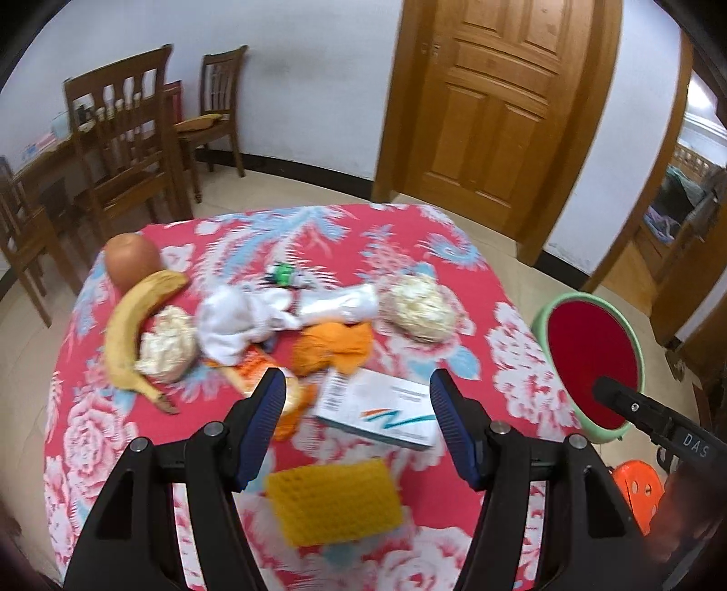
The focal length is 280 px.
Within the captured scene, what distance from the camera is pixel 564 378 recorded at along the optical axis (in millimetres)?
468

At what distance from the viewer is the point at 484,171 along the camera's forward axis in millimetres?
1315

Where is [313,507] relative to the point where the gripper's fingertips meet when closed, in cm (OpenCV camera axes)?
(-3.1, 9.7, 1.2)

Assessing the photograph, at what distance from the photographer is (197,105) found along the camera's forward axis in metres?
1.346

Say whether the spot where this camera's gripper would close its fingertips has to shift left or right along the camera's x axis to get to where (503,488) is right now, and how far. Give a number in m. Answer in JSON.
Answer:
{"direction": "right", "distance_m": 0.035}

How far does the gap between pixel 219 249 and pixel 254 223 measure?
0.068 meters

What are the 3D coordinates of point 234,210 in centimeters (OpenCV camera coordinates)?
(-70.3, -50.3, 137.2)

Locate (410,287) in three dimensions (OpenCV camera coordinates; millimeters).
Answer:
(43, -12, 240)

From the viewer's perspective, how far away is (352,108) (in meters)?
1.189

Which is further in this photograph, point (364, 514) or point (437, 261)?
point (437, 261)

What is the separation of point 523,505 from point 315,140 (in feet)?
5.569

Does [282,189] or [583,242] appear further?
[282,189]

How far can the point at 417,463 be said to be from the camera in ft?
0.603

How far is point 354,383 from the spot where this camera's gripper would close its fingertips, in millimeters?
79

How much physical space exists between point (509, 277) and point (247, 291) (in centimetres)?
128.3

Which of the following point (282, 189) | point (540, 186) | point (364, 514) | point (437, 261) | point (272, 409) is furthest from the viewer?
point (282, 189)

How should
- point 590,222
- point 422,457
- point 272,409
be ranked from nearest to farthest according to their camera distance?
point 272,409
point 422,457
point 590,222

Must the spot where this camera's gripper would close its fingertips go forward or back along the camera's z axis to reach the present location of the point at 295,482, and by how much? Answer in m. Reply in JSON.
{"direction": "forward", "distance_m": 0.022}

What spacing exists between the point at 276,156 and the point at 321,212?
1.494m

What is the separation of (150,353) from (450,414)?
0.213m

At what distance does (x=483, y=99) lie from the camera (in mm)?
1042

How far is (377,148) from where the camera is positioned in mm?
1306

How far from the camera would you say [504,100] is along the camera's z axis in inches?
39.08

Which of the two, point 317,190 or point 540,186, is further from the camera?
point 317,190

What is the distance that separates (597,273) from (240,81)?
2410 millimetres

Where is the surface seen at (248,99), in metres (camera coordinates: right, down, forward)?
(-0.711, -1.269, 1.316)

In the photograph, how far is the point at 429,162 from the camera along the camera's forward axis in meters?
1.427
